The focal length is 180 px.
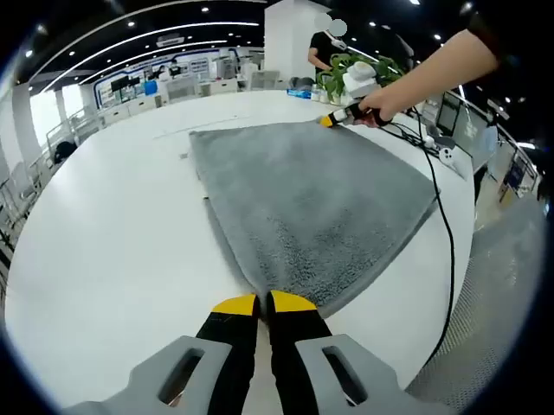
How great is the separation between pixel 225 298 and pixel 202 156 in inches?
8.40

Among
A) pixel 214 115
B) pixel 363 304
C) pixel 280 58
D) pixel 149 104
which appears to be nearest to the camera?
pixel 363 304

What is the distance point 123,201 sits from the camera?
19.0 cm

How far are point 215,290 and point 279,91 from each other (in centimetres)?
116.6

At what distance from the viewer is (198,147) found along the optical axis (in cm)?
28.0

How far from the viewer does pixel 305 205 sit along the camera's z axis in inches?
6.99

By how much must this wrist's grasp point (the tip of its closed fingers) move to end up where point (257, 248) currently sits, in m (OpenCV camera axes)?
(-0.008, -0.020, 0.016)

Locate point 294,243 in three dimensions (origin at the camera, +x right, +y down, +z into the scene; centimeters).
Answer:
(1.9, 2.7, 14.5)

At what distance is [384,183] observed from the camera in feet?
0.73

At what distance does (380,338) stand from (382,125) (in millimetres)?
378

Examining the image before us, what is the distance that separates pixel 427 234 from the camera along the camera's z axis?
0.552 ft

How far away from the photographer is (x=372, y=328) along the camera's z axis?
10.0cm

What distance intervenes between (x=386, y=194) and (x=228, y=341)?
232 millimetres

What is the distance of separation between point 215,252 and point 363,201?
0.17 m

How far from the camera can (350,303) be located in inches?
4.57

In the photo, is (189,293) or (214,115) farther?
(214,115)

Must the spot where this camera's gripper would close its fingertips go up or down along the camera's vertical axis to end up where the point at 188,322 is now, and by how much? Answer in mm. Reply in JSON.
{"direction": "down", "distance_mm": 29}

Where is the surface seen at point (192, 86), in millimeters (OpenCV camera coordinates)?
(-1123, -1768, 2028)

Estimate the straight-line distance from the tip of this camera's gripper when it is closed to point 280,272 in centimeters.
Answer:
1.1

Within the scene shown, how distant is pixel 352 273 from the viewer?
128 millimetres

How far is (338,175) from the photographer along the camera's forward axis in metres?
0.23

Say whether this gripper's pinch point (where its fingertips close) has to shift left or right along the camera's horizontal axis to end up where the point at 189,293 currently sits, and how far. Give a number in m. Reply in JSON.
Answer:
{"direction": "left", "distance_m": 0.059}

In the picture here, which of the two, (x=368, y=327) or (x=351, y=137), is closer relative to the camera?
(x=368, y=327)

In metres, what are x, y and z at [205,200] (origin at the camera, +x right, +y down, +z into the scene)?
(-0.073, -0.011, 0.196)

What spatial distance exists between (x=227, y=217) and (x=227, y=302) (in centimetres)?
9.0

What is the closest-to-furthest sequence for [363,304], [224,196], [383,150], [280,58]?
[363,304] < [224,196] < [383,150] < [280,58]

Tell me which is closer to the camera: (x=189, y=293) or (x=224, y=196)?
(x=189, y=293)
